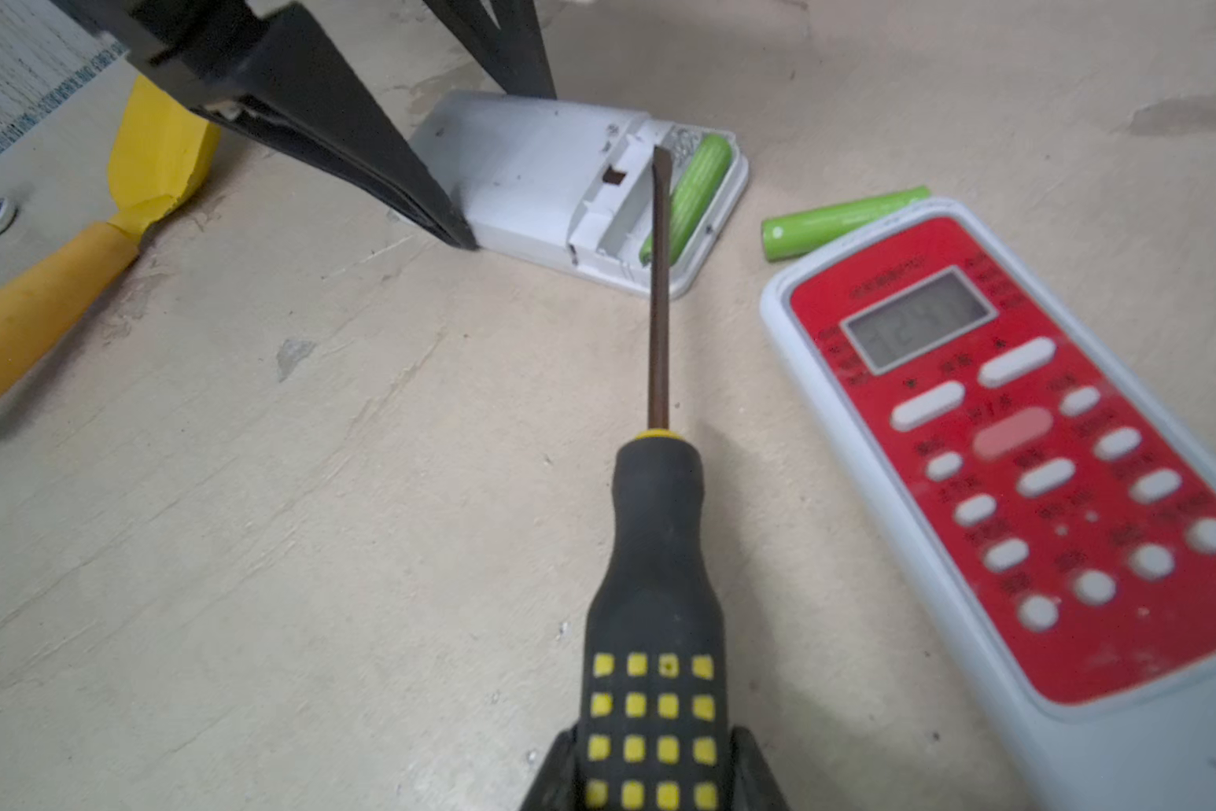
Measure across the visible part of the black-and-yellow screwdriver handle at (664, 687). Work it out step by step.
Actual span: about 2.2 cm
Edge pixels: (582, 687), (725, 687)
Span in the image = 725 - 582 = 143 px
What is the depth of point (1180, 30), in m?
0.150
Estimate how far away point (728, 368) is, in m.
0.143
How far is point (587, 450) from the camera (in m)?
0.144
